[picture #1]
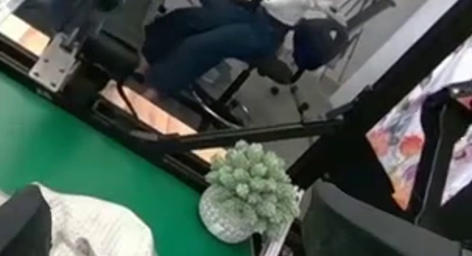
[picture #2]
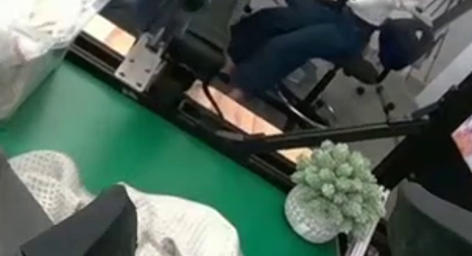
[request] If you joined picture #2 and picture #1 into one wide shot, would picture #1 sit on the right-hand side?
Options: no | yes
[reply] yes
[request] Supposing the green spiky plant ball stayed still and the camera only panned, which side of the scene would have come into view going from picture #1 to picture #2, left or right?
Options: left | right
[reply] left
